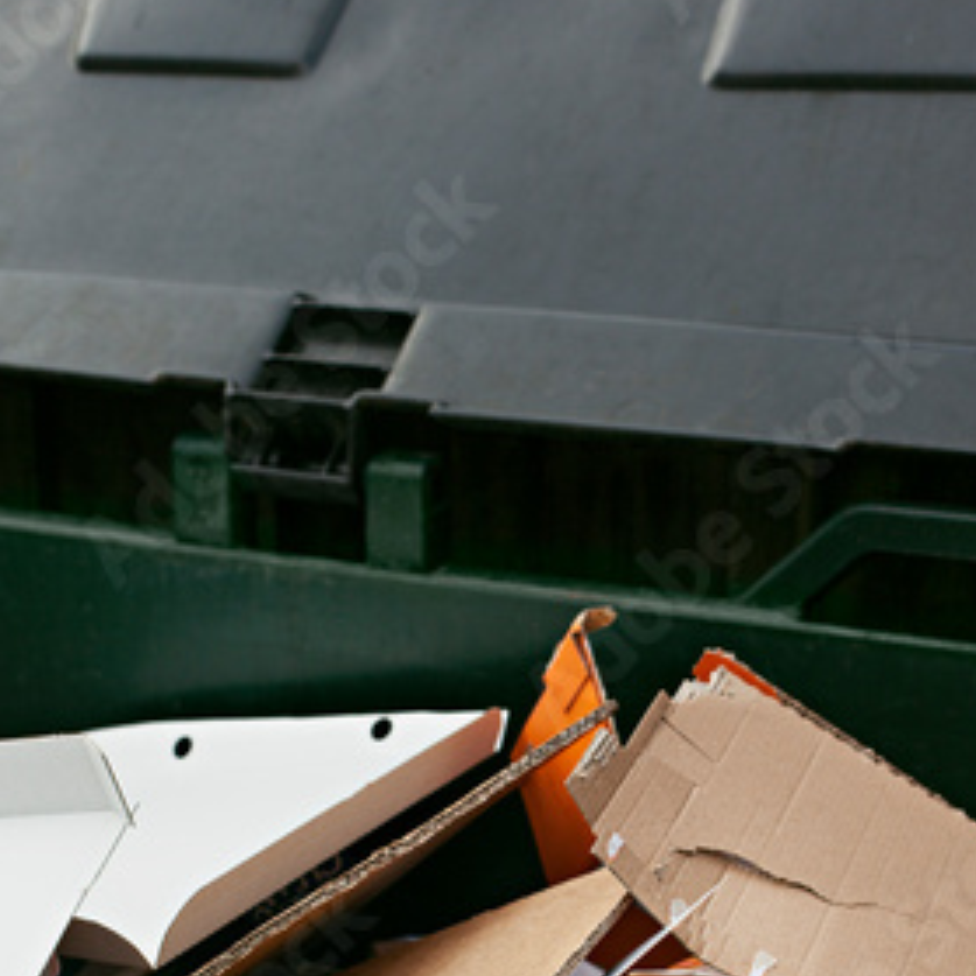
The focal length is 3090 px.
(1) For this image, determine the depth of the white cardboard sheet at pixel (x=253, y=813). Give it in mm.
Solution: approx. 2300 millimetres
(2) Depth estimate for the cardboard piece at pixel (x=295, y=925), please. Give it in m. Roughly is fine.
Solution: approx. 2.16 metres
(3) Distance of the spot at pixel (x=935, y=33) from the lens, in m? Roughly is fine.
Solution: approx. 2.37 metres
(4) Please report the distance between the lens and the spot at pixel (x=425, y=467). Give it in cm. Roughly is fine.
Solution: approx. 238 centimetres
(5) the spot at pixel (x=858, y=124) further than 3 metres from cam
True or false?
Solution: false
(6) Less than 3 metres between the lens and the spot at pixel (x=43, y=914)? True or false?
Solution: true
